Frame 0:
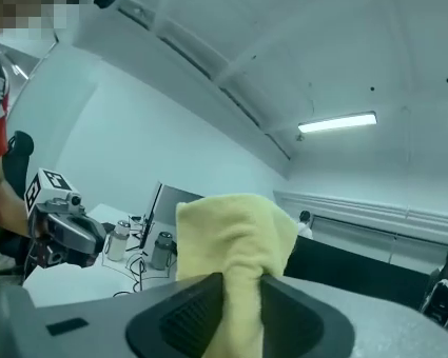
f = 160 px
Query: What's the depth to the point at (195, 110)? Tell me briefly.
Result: Maybe 9.6 ft.
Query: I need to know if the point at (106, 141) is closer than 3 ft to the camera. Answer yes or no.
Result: no
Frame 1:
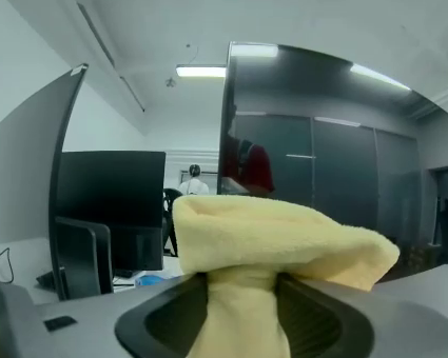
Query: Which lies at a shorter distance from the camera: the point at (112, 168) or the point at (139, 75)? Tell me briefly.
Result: The point at (112, 168), it seems.
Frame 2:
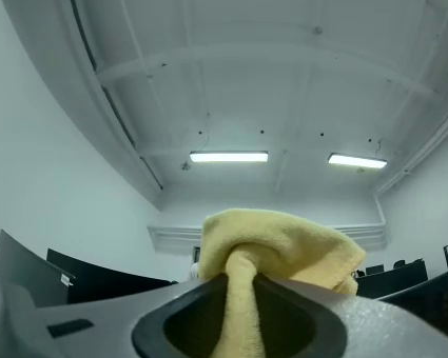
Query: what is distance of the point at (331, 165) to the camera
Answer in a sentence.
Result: It's about 9.6 ft away.
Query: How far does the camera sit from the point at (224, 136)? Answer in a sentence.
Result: The camera is 9.5 ft from the point at (224, 136).
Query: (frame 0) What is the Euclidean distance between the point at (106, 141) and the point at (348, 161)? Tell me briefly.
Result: Around 14.4 ft, point to point.
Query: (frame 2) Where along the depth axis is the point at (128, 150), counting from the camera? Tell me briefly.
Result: Estimated at 9.4 ft.
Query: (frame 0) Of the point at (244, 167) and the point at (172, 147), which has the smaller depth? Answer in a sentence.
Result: Pretty sure it's the point at (172, 147).
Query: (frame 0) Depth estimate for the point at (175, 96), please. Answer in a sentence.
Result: It's about 8.9 ft away.
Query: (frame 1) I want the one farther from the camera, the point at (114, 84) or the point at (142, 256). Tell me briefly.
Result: Probably the point at (114, 84).
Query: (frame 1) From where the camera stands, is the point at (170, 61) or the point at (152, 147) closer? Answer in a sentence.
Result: I'd say the point at (170, 61).
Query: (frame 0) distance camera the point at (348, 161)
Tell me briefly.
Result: 9.2 ft, roughly.
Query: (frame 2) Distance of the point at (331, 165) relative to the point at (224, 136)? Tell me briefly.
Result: Approximately 7.5 ft.
